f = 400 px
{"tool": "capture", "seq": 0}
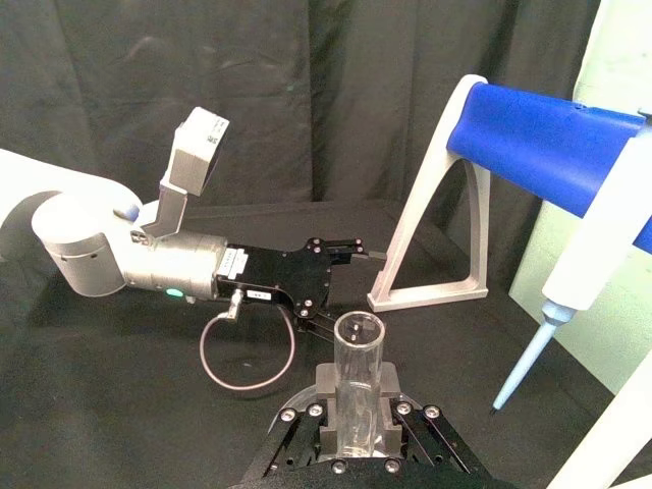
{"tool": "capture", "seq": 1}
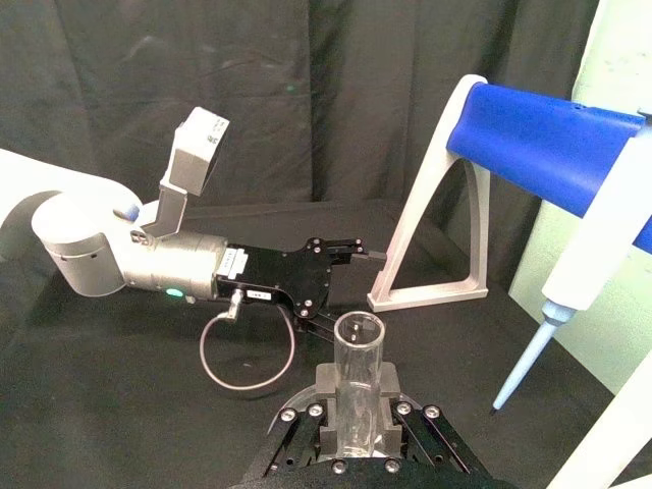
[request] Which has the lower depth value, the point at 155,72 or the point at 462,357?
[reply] point at 462,357
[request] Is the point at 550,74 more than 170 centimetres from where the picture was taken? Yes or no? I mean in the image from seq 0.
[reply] No
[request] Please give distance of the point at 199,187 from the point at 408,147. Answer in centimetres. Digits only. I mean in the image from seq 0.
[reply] 59.9
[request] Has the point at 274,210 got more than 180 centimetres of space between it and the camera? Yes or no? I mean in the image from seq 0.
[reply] No
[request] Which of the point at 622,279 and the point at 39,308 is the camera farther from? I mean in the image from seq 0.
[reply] point at 622,279
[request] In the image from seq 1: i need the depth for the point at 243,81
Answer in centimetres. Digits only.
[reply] 67.6
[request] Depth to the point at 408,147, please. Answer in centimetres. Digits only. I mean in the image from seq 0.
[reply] 78.5
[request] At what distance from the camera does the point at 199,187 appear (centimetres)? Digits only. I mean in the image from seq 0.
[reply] 26.1
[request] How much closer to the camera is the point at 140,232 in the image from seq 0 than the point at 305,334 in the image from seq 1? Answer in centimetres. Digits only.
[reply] 14.1
